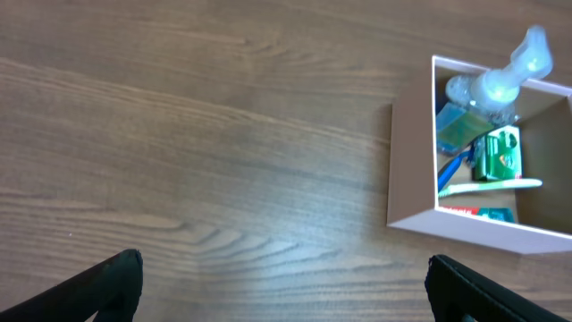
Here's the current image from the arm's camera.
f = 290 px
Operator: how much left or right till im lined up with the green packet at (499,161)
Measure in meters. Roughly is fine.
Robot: right: 0.28 meters
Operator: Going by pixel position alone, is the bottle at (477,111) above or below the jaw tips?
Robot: above
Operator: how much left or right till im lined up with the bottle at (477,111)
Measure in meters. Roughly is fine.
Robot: right: 0.21 meters
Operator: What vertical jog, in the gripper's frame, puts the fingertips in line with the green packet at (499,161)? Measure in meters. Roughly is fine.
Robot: down: 0.10 meters
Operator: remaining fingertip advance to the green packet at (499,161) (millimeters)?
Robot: about 273 millimeters
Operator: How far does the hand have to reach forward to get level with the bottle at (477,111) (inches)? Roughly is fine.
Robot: about 9 inches
